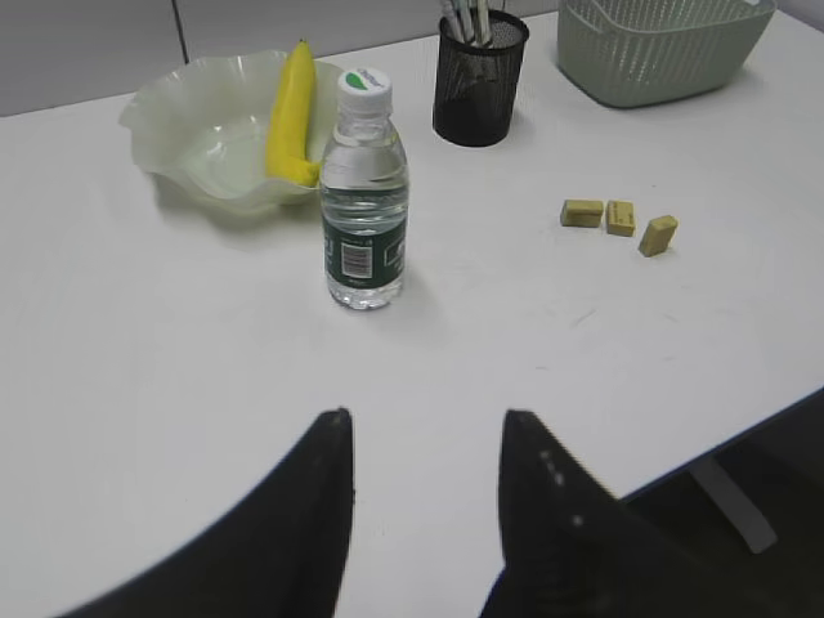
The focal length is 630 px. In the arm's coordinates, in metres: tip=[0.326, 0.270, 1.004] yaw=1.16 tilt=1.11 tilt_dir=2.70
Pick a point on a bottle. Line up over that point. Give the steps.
Bottle: pixel (366, 207)
Going straight down, the gripper lands: below the picture
Gap right in the picture ≈ -0.024 m
Gap up in the picture ≈ 0.249 m
Picture right, in the arm's axes = (cos(yaw), sin(yaw)) = (cos(1.16), sin(1.16)) = (0.399, 0.917)
Picture up, in the arm's axes = (-sin(yaw), cos(yaw)) = (-0.917, 0.399)
Move = gap right * picture right + gap up * picture up = -0.024 * (0.399, 0.917) + 0.249 * (-0.917, 0.399) = (-0.238, 0.077) m
Goal = tip + move = (0.326, 0.270) + (-0.238, 0.077) = (0.088, 0.347) m
Length of the move = sqrt((-0.238)^2 + 0.077^2) = 0.250 m
Lined up already (within 0.02 m)? 0.250 >= 0.02, so no
